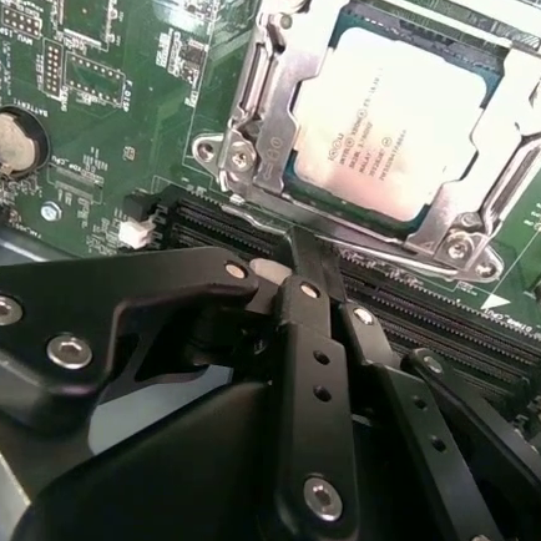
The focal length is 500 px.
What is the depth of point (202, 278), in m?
0.106
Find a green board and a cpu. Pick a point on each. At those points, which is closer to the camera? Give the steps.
Green board: at (99, 61), depth ≈ 15.0 cm
Cpu: at (398, 119), depth ≈ 12.9 cm
Compare the depths: 12.9 < 15.0
Answer: cpu
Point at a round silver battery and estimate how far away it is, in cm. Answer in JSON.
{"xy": [11, 140], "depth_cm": 16.6}
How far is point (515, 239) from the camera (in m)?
0.145
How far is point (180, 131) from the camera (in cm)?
15.5
